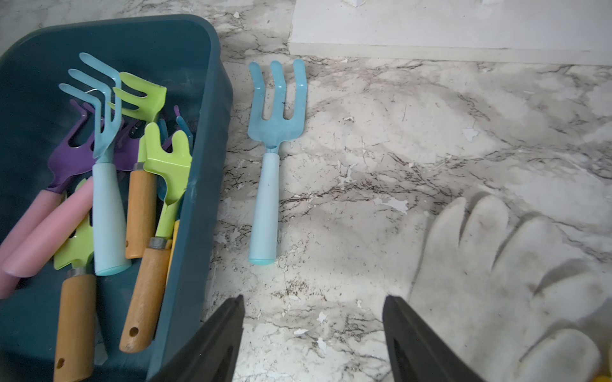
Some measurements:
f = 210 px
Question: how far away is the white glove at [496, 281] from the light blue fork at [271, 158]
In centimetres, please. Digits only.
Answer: 22.1

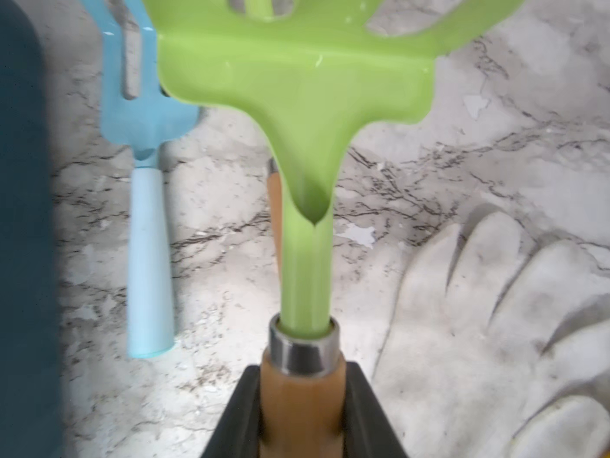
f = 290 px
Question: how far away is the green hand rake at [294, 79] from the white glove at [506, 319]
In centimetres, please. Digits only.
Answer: 18.0

